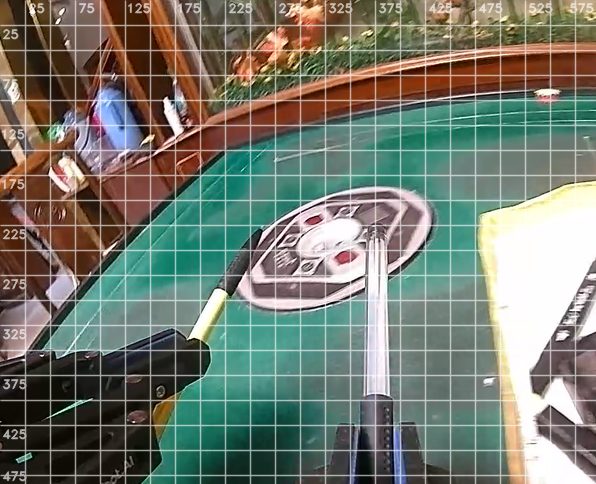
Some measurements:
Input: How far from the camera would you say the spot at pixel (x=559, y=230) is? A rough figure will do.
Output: 25 cm
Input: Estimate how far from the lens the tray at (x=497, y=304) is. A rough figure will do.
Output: 20 cm
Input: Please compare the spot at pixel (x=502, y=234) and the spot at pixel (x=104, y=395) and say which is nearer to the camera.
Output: the spot at pixel (x=104, y=395)
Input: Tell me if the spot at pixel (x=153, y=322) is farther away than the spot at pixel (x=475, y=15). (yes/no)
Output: no
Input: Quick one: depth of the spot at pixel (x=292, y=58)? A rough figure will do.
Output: 142 cm
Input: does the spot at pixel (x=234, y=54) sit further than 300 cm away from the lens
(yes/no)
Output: no
